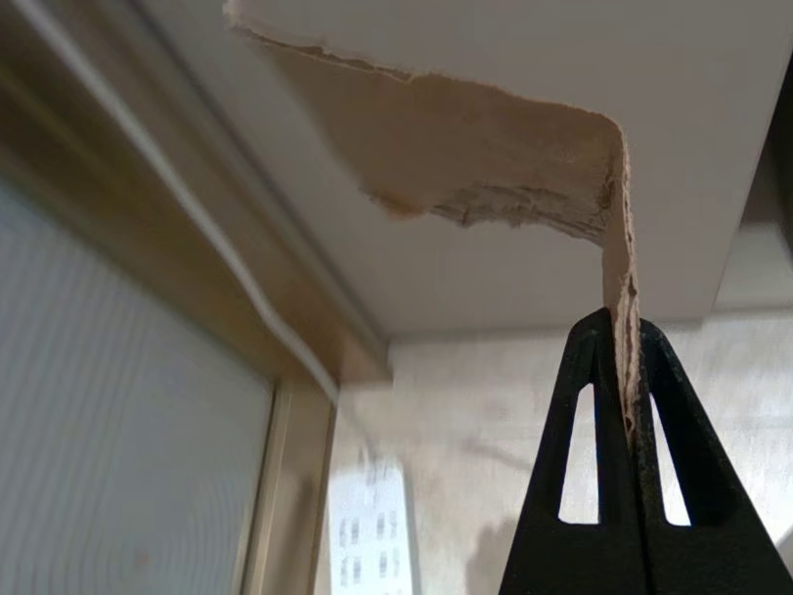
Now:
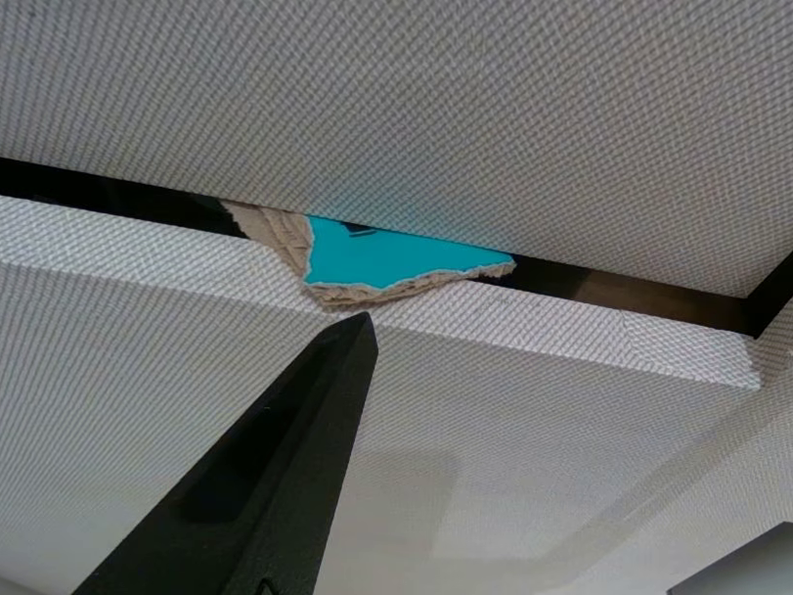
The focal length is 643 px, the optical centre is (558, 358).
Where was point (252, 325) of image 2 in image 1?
out of view
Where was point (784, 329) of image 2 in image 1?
out of view
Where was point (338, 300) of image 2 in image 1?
out of view
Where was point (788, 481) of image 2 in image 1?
out of view
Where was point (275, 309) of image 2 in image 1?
out of view
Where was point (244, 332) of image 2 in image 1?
out of view
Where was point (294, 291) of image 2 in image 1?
out of view
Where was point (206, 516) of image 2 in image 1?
on the gripper
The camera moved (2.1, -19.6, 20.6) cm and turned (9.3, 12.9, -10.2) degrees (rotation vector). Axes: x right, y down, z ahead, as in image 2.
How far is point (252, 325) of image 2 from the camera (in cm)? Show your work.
Same point in image 1: out of view, so can't triangulate
Depth by eye ≈ 14.4 cm
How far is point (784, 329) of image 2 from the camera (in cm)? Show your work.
Same point in image 1: out of view, so can't triangulate
Depth by eye ≈ 14.8 cm
